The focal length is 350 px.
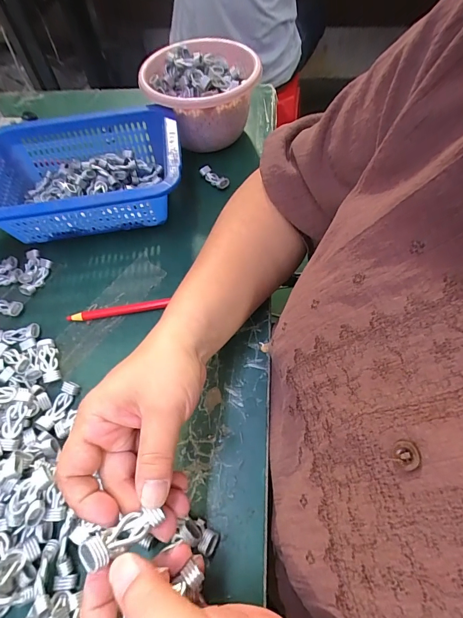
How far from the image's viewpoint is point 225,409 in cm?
30.0

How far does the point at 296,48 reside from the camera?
109.1 cm

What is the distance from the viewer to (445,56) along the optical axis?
174 mm

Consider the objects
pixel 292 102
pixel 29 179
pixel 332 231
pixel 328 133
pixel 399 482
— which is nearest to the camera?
pixel 399 482

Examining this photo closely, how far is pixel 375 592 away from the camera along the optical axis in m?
0.152

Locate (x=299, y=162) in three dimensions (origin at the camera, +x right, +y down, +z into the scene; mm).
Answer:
(54, -115, 274)

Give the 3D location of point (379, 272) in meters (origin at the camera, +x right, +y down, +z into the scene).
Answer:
(0.081, -0.020, 0.192)

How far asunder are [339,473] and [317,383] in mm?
48

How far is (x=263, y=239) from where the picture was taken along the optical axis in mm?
293

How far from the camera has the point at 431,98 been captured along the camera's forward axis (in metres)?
0.181

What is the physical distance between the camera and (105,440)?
0.204 metres

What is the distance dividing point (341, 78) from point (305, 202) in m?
2.045

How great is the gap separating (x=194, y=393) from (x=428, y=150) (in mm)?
189

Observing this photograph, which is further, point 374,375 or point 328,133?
point 328,133

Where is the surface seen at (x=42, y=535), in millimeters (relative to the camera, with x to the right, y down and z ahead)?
(-137, 164, 253)

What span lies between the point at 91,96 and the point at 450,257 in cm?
59.4

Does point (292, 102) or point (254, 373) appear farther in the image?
point (292, 102)

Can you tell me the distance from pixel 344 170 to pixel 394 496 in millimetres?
207

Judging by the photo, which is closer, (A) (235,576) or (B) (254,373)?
(A) (235,576)

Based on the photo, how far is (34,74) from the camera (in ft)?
4.015

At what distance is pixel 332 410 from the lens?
0.191 m

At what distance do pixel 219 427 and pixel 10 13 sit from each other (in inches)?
52.90

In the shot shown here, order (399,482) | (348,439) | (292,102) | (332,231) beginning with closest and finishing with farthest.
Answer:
(399,482) → (348,439) → (332,231) → (292,102)
